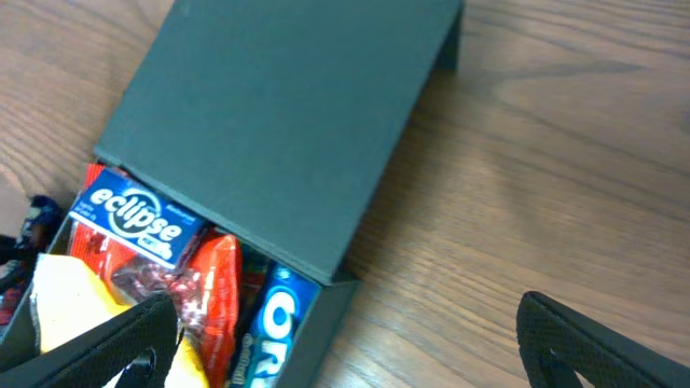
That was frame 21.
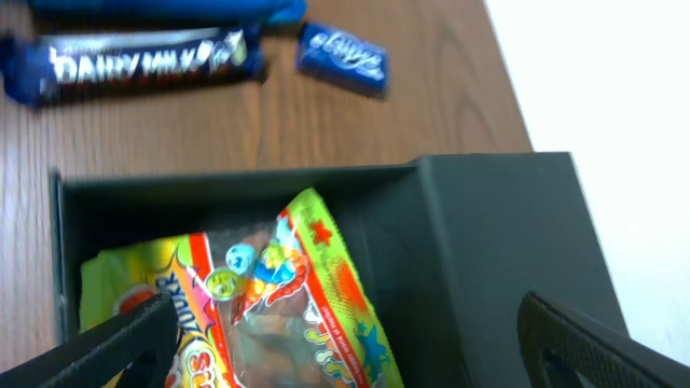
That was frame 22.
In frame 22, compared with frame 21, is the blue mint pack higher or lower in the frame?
higher
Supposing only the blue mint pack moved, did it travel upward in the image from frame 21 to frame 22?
yes
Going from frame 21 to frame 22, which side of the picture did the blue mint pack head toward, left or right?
right
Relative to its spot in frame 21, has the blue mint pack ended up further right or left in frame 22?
right
